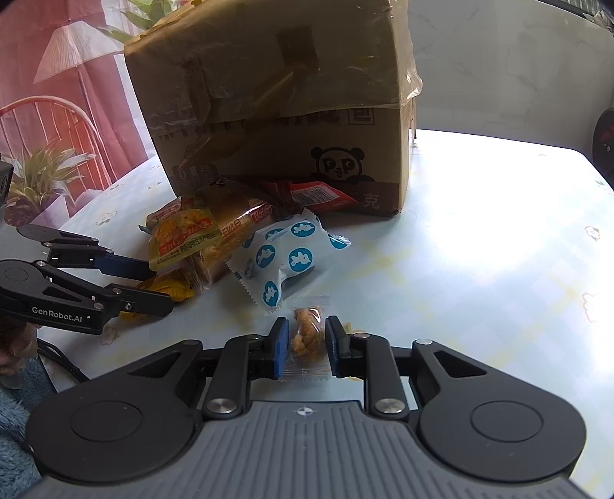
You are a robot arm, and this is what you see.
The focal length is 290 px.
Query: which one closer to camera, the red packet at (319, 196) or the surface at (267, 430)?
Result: The surface at (267, 430) is nearer the lens.
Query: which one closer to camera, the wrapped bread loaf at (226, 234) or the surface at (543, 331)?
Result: The surface at (543, 331) is nearer the lens.
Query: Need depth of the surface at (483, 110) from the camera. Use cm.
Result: Around 115.8 cm.
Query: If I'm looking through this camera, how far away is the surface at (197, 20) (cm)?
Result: That's 17.1 cm.
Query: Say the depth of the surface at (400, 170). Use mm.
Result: Somewhere near 217 mm.
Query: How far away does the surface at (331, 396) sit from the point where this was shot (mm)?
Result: Around 136 mm.
